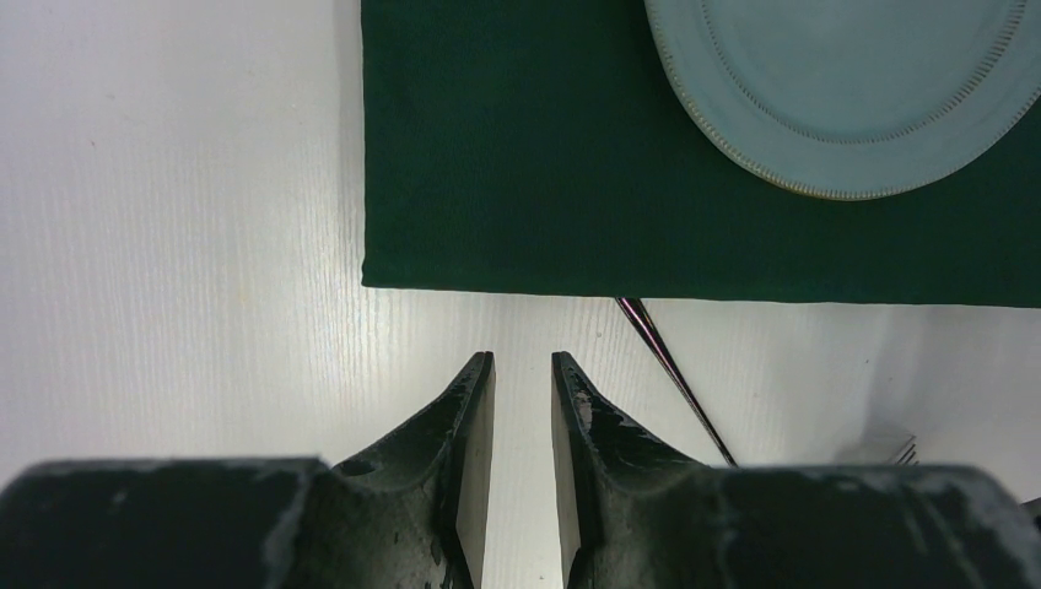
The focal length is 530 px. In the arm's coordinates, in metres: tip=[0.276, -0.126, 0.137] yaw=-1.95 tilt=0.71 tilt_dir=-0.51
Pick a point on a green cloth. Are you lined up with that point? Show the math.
Green cloth: at (554, 187)
Spot straight below the gripper: (497, 291)
Offset right in the image: about 0.028 m
Offset up in the image: about 0.051 m
Image right, in the arm's axes = (cos(yaw), sin(yaw)) = (cos(-1.95), sin(-1.95)) = (-0.370, -0.929)
Image up, in the arm's axes = (-sin(yaw), cos(yaw)) = (0.929, -0.370)
Move = offset right * image right + offset up * image up = 0.028 * (-0.370, -0.929) + 0.051 * (0.929, -0.370) = (0.037, -0.045) m
Goal = tip + move = (0.276, -0.126) + (0.037, -0.045) = (0.313, -0.171) m
Length of the move = sqrt(0.037^2 + (-0.045)^2) = 0.058 m
Lined up (within 0.02 m)? 0.058 >= 0.02, so no
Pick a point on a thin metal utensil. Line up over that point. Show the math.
Thin metal utensil: at (634, 309)
Spot straight below the gripper: (497, 291)
Offset right in the image: about 0.073 m
Offset up in the image: about -0.014 m
Image right, in the arm's axes = (cos(yaw), sin(yaw)) = (cos(-1.95), sin(-1.95)) = (-0.370, -0.929)
Image up, in the arm's axes = (-sin(yaw), cos(yaw)) = (0.929, -0.370)
Move = offset right * image right + offset up * image up = 0.073 * (-0.370, -0.929) + (-0.014) * (0.929, -0.370) = (-0.040, -0.063) m
Goal = tip + move = (0.276, -0.126) + (-0.040, -0.063) = (0.236, -0.189) m
Length of the move = sqrt((-0.040)^2 + (-0.063)^2) = 0.075 m
Lined up before the move (within 0.02 m)? 0.075 >= 0.02, so no
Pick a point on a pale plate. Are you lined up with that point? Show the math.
Pale plate: at (851, 95)
Spot straight below the gripper: (497, 291)
Offset right in the image: about 0.174 m
Offset up in the image: about 0.094 m
Image right, in the arm's axes = (cos(yaw), sin(yaw)) = (cos(-1.95), sin(-1.95)) = (-0.370, -0.929)
Image up, in the arm's axes = (-sin(yaw), cos(yaw)) = (0.929, -0.370)
Move = offset right * image right + offset up * image up = 0.174 * (-0.370, -0.929) + 0.094 * (0.929, -0.370) = (0.023, -0.196) m
Goal = tip + move = (0.276, -0.126) + (0.023, -0.196) = (0.299, -0.322) m
Length of the move = sqrt(0.023^2 + (-0.196)^2) = 0.197 m
Lined up (within 0.02 m)? 0.197 >= 0.02, so no
